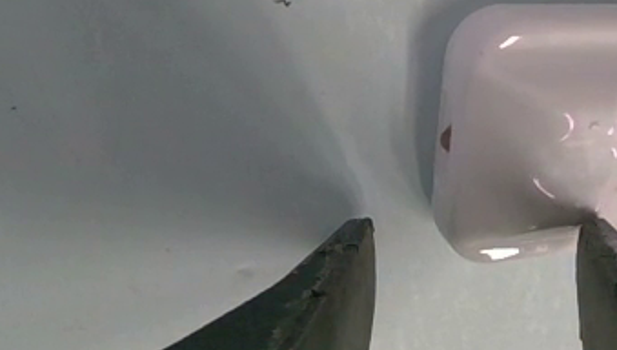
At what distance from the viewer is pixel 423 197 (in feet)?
0.509

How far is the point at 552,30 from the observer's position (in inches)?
5.03

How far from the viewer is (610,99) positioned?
0.430 feet

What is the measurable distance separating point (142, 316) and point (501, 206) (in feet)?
0.221

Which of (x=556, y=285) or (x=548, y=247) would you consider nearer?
(x=548, y=247)

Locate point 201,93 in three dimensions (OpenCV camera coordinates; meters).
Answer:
(-0.017, -0.013, 0.135)

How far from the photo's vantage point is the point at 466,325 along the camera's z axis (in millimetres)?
174

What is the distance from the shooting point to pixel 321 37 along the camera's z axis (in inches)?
5.32

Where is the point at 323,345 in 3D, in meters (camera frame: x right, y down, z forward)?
(0.002, 0.022, 0.104)

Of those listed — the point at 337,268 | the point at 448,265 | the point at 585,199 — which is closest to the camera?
the point at 337,268

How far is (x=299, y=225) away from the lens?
0.496 ft

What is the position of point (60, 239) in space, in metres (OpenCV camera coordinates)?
(-0.039, 0.010, 0.141)

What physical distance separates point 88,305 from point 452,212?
2.56 inches

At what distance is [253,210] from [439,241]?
4.0 cm

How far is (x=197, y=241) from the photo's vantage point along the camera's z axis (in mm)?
148

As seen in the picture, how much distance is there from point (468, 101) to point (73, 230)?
0.069 metres

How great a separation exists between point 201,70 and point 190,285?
0.041 m

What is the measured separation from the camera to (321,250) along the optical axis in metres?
0.128

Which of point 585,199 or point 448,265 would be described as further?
point 448,265

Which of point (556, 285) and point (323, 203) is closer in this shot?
point (323, 203)

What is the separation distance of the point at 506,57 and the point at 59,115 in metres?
0.071

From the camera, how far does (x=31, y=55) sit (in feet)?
0.414

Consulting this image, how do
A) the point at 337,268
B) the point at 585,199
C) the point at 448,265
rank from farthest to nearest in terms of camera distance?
the point at 448,265, the point at 585,199, the point at 337,268
